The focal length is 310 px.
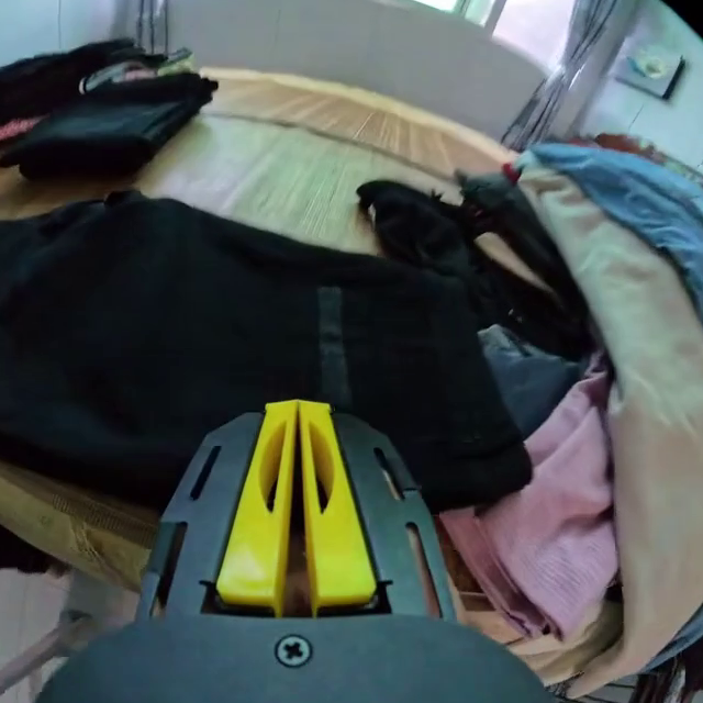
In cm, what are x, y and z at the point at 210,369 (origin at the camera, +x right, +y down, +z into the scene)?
(-9.0, 0.9, 18.4)

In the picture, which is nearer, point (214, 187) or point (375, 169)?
point (214, 187)

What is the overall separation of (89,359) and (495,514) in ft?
0.967

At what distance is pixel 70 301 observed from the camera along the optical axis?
0.174 meters

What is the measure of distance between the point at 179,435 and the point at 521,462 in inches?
8.78

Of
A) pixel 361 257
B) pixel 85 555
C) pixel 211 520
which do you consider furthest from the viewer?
pixel 361 257

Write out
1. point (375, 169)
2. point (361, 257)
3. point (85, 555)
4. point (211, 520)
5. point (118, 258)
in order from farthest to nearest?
point (375, 169), point (361, 257), point (118, 258), point (85, 555), point (211, 520)

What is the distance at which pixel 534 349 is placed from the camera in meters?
0.315

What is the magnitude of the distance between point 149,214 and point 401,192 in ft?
0.964

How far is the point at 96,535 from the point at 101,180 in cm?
46.0

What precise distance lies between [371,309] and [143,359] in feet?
0.571

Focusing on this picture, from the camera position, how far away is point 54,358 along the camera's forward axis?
0.153 metres

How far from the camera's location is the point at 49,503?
0.114m

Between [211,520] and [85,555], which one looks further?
[85,555]

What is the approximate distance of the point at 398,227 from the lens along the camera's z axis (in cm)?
35.9

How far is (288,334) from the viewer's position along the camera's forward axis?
0.720 ft

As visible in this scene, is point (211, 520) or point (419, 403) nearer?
point (211, 520)

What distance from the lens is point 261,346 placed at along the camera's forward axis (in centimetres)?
20.7

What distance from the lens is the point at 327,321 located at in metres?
0.235

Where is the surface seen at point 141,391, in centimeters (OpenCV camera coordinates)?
(-13.1, 2.0, 16.1)

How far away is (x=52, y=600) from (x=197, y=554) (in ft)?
2.909

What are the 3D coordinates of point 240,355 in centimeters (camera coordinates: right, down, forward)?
(-7.4, 0.1, 19.7)

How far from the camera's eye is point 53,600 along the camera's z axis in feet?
1.055
